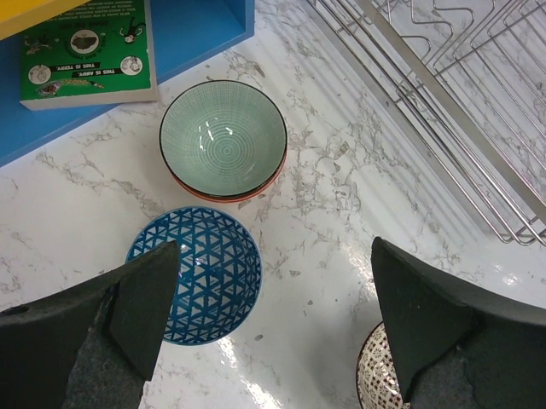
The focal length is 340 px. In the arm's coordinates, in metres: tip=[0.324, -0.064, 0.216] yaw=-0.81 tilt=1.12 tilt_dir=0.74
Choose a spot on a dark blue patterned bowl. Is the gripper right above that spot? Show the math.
Dark blue patterned bowl: at (200, 273)
Going straight down, the gripper lands at: (268, 271)
Error right in the image ≈ -0.068 m
Error up in the image ≈ -0.003 m
Image right, in the arm's axes = (cos(yaw), sin(yaw)) = (cos(-0.81), sin(-0.81)) = (0.689, -0.724)
Image up, in the arm's axes = (-sin(yaw), cos(yaw)) = (0.724, 0.689)
Move = error right × image right + error up × image up = -0.068 × (0.689, -0.724) + (-0.003) × (0.724, 0.689) = (-0.049, 0.047) m
New position = tip + move = (0.324, -0.064) + (-0.049, 0.047) = (0.275, -0.017) m
Length of the move = √((-0.049)² + 0.047²) = 0.068 m
Lined up (within 0.02 m)? 0.068 ≥ 0.02, so no
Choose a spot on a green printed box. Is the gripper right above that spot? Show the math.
Green printed box: at (85, 51)
Going straight down, the gripper lands at: (268, 271)
Error right in the image ≈ -0.193 m
Error up in the image ≈ 0.222 m
Image right, in the arm's axes = (cos(yaw), sin(yaw)) = (cos(-0.81), sin(-0.81)) = (0.689, -0.724)
Image up, in the arm's axes = (-sin(yaw), cos(yaw)) = (0.724, 0.689)
Move = error right × image right + error up × image up = -0.193 × (0.689, -0.724) + 0.222 × (0.724, 0.689) = (0.028, 0.293) m
New position = tip + move = (0.324, -0.064) + (0.028, 0.293) = (0.352, 0.229) m
Length of the move = √(0.028² + 0.293²) = 0.294 m
Lined up (within 0.02 m)? 0.294 ≥ 0.02, so no
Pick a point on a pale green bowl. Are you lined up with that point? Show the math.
Pale green bowl: at (223, 138)
Going straight down, the gripper lands at: (268, 271)
Error right in the image ≈ -0.047 m
Error up in the image ≈ 0.132 m
Image right, in the arm's axes = (cos(yaw), sin(yaw)) = (cos(-0.81), sin(-0.81)) = (0.689, -0.724)
Image up, in the arm's axes = (-sin(yaw), cos(yaw)) = (0.724, 0.689)
Move = error right × image right + error up × image up = -0.047 × (0.689, -0.724) + 0.132 × (0.724, 0.689) = (0.063, 0.125) m
New position = tip + move = (0.324, -0.064) + (0.063, 0.125) = (0.387, 0.061) m
Length of the move = √(0.063² + 0.125²) = 0.140 m
Lined up (within 0.02 m)? 0.140 ≥ 0.02, so no
